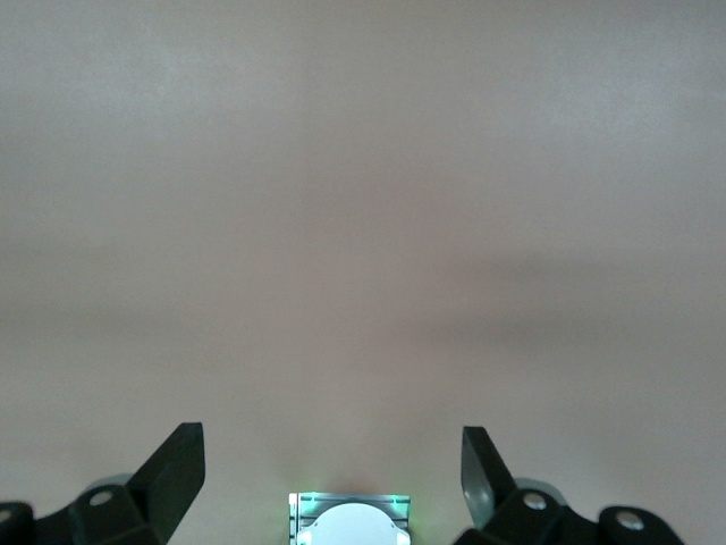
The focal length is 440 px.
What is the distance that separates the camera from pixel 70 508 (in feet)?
0.337

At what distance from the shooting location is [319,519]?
701mm

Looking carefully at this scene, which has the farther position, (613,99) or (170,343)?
(170,343)

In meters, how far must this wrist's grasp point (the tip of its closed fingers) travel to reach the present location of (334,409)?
0.529

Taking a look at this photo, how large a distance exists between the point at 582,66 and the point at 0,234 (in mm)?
786

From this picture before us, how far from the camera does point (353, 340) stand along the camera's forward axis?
638 mm

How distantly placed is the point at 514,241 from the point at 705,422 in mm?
448

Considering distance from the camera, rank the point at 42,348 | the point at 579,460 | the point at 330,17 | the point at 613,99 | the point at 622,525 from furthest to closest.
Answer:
the point at 579,460
the point at 42,348
the point at 613,99
the point at 330,17
the point at 622,525

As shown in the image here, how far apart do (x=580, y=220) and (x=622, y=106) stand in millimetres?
151

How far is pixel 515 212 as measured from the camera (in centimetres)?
59.0

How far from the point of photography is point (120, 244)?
59.1cm

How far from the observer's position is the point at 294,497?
2.352 ft

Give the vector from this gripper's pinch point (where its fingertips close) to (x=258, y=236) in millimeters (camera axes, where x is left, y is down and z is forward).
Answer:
(134, -110, 428)

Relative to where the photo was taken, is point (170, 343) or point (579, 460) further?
point (579, 460)

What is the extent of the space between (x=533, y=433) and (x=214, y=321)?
519mm

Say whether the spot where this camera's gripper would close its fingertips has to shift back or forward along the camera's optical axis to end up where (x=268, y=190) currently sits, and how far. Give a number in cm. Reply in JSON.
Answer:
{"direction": "forward", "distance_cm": 41.1}

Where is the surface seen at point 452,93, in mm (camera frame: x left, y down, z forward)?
(-107, -225, 545)

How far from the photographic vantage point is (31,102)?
53.7 centimetres

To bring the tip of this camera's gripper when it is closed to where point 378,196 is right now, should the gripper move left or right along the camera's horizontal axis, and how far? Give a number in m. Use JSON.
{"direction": "right", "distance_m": 0.027}

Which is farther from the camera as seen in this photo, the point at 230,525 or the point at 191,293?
the point at 230,525

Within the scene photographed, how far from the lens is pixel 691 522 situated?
2.461 feet

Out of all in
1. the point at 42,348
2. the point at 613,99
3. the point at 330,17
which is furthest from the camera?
the point at 42,348

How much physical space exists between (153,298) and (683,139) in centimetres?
74.4

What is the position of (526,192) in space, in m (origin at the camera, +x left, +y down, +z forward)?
(-0.214, -0.109, 0.583)

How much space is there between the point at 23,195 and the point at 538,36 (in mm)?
685

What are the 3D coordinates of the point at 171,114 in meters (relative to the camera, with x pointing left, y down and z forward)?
(0.242, -0.200, 0.545)

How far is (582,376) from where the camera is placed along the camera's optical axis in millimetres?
663
